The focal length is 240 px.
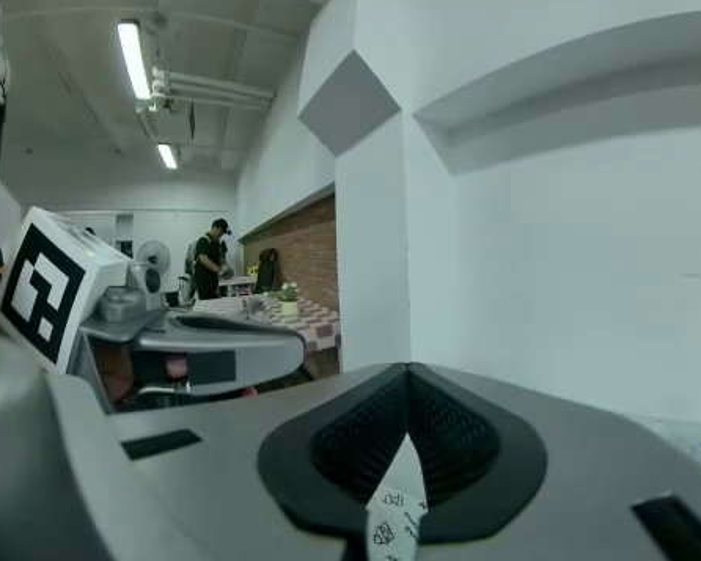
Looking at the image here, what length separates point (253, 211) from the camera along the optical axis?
113.96 inches

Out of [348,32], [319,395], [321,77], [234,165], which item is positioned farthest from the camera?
[234,165]

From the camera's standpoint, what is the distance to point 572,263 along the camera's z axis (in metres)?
0.360

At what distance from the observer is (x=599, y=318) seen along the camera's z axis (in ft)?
1.056

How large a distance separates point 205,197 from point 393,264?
199.28 inches

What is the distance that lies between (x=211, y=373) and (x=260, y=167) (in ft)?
9.257

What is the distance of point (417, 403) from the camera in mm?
101

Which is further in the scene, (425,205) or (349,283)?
(349,283)

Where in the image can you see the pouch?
[395,525]

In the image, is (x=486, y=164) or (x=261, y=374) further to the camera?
(x=486, y=164)

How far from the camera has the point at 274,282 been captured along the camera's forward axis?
8.041 feet

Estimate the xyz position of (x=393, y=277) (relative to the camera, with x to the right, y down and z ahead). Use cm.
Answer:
(11.2, -0.7, 61.7)

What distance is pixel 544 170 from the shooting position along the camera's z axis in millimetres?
376

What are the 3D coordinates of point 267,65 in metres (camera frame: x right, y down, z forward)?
(-0.972, -2.100, 1.853)

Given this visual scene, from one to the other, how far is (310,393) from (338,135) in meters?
0.853

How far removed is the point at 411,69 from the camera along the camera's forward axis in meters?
0.483

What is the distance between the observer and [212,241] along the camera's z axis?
3.206m

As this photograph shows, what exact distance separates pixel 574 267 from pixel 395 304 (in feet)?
1.456
